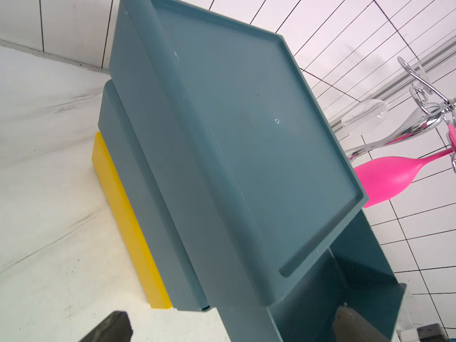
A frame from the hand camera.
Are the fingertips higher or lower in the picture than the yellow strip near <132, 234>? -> lower
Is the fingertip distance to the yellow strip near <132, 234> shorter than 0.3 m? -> yes
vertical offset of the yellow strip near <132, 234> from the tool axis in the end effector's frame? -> down by 0.062 m
